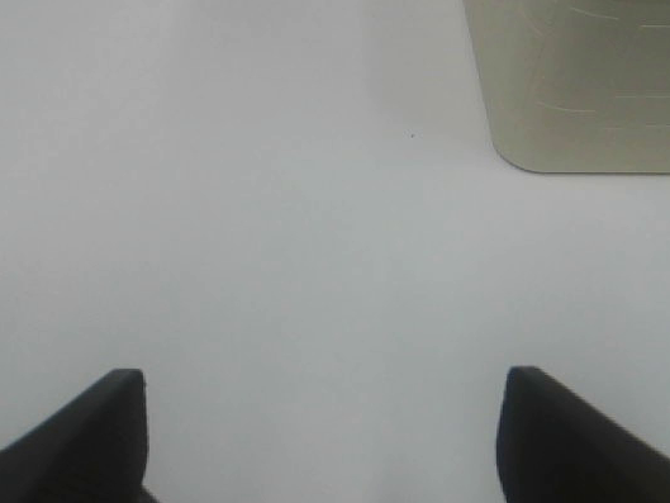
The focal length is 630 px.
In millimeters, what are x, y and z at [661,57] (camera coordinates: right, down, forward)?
(165, -98, 326)

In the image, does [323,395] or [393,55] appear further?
[393,55]

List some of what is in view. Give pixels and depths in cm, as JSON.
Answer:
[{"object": "beige box", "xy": [599, 67], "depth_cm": 33.4}]

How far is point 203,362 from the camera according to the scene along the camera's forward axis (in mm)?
345

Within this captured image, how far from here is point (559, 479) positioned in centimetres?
9.6

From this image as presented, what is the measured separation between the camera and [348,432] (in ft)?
1.070

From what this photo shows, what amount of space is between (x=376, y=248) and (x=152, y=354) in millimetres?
143

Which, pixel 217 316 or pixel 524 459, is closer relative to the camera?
pixel 524 459

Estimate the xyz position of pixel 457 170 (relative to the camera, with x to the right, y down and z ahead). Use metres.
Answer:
(0.081, -0.053, 0.418)

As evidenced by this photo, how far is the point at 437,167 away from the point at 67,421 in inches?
13.86

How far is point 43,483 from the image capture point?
0.257 ft

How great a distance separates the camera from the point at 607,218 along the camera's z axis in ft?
1.305

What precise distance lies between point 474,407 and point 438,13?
31.6 cm

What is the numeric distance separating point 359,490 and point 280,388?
6.5cm

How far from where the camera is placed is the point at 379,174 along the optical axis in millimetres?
416

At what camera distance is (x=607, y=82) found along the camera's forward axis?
34.2cm

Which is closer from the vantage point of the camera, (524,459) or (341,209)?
(524,459)

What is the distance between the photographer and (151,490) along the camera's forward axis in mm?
313
